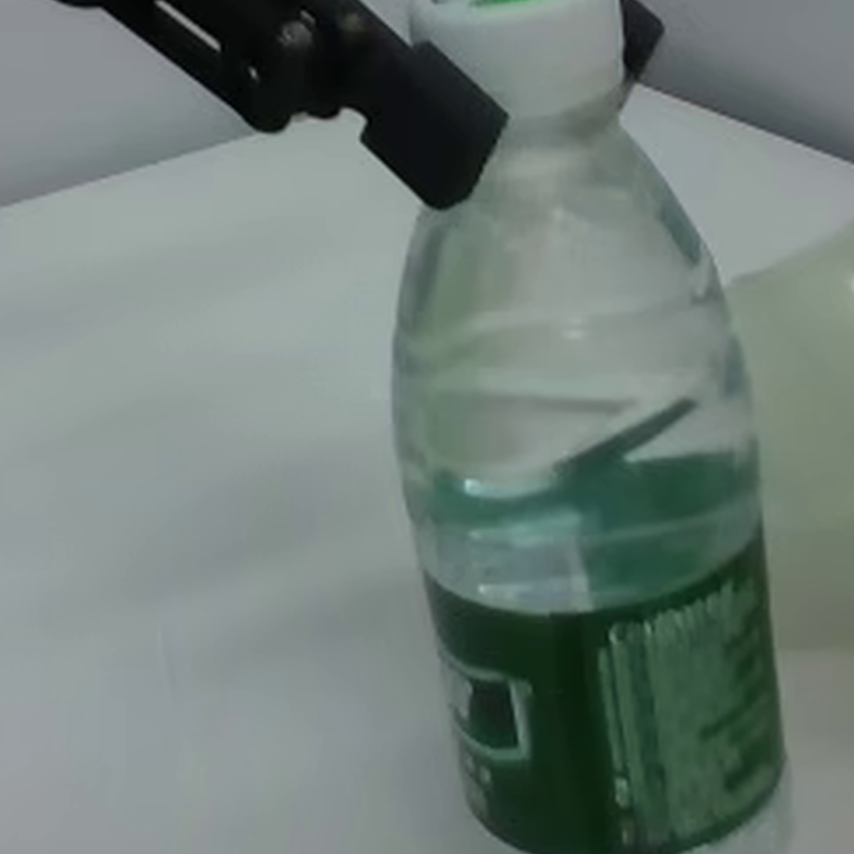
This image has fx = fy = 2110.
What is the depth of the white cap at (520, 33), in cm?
33.8
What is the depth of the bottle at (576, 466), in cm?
35.5
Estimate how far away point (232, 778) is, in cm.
47.6
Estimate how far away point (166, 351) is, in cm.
70.5
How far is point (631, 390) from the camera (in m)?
0.342
